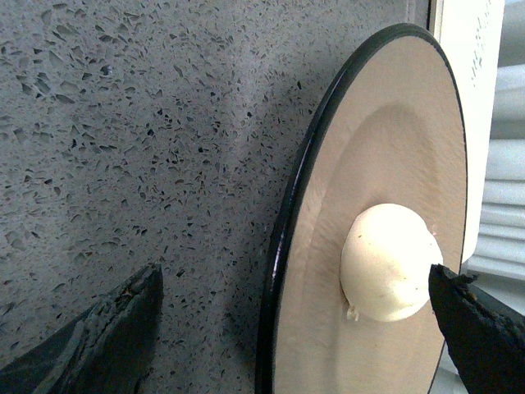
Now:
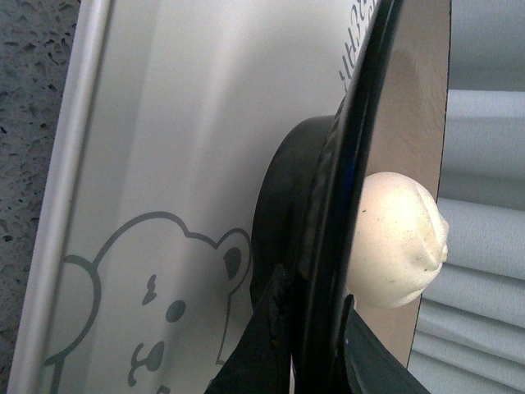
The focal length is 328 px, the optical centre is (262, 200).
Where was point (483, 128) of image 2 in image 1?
out of view
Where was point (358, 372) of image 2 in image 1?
on the gripper
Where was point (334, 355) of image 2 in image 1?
on the gripper
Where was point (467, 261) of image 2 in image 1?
out of view
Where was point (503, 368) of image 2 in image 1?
out of view
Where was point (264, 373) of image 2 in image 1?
on the gripper
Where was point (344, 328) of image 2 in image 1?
on the gripper
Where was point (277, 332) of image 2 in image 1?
on the gripper
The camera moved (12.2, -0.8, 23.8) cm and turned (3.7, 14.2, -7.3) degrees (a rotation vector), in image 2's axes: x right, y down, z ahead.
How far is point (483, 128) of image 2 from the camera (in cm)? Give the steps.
Same point in image 1: out of view, so can't triangulate
Depth ≈ 28.8 cm
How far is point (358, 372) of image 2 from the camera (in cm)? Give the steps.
Same point in image 1: it moves with the camera, so can't triangulate
Depth ≈ 6.1 cm
